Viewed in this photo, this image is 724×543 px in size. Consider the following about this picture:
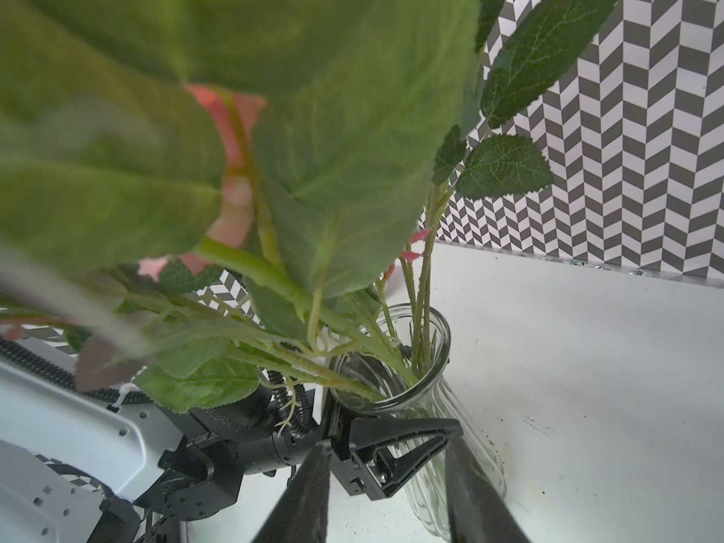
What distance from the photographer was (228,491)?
24.1 cm

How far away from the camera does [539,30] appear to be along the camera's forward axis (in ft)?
0.447

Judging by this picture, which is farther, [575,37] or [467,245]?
[467,245]

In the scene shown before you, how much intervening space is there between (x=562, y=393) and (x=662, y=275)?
9.65 inches

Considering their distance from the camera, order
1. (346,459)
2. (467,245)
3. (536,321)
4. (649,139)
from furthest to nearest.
(467,245) > (536,321) > (649,139) > (346,459)

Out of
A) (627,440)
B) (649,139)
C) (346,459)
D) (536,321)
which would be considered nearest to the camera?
(346,459)

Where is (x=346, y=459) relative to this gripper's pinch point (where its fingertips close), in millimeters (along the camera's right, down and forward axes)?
(-14, 71, 119)

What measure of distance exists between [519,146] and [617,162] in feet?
1.269

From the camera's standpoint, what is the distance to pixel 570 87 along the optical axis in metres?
0.411

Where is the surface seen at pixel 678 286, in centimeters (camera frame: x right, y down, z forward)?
(43.6, 2.0, 42.9)

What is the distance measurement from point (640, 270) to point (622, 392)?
0.212 metres

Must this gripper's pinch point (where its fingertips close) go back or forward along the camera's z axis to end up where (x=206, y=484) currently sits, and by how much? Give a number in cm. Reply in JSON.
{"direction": "forward", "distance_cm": 13.8}

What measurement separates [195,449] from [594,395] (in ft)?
1.376

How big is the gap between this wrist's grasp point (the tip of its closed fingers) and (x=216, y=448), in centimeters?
20.7

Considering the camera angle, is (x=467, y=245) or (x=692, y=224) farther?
(x=467, y=245)

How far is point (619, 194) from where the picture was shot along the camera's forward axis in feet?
1.425

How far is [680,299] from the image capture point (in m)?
0.413

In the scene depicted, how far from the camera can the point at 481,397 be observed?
1.306 ft

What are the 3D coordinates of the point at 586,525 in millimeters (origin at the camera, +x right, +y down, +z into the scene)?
(199, 211, 270)

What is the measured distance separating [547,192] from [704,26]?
0.740 feet

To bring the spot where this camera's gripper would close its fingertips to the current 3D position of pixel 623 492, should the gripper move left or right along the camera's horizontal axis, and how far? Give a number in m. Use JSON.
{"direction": "right", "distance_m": 0.236}

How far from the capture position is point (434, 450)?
0.226m

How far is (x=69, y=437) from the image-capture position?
0.221m

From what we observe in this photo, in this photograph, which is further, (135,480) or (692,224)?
(692,224)

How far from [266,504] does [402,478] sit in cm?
25.9

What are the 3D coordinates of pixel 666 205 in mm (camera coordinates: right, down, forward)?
(391, -79, 402)

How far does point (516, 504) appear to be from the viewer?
29.7 centimetres
